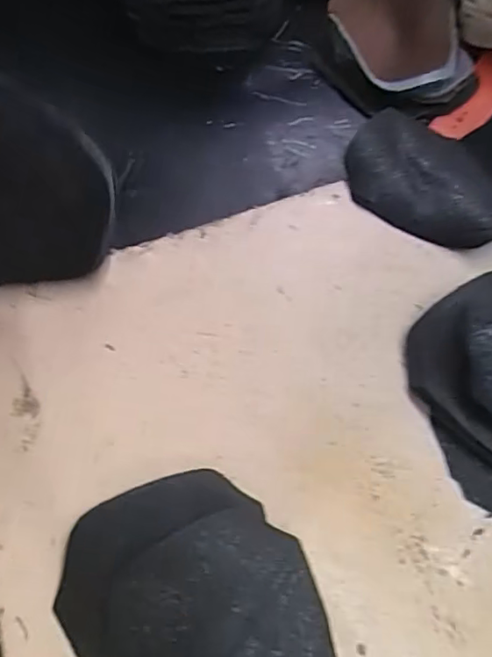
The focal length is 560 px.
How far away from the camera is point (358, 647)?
237 mm

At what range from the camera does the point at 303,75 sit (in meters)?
0.41

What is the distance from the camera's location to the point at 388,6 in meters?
0.41

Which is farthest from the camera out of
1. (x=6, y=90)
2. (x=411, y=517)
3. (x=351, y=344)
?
(x=351, y=344)

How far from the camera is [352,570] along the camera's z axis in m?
0.25

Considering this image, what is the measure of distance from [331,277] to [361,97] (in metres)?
0.17

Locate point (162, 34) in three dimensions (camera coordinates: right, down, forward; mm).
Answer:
(-62, -218, 404)

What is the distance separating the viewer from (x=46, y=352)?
29.1 cm

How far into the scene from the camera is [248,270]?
1.021 feet

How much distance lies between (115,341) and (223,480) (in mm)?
89

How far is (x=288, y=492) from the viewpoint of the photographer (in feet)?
0.86

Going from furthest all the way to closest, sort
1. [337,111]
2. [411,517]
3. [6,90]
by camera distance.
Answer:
[337,111], [411,517], [6,90]

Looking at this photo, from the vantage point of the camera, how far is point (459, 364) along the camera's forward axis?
26.3cm

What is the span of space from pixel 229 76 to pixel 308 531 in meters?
0.32

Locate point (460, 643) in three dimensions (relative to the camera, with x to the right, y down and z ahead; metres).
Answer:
(0.087, 0.127, 0.239)

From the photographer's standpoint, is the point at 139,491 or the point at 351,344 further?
the point at 351,344

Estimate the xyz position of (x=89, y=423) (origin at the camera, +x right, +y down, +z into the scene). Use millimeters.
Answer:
(-75, 45, 276)

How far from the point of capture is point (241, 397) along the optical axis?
0.28m

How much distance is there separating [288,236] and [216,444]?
12.5 centimetres

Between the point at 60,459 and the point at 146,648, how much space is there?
0.289 ft

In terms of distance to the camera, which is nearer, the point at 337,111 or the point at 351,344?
the point at 351,344

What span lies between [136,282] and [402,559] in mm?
186

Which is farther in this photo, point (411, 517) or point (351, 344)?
point (351, 344)
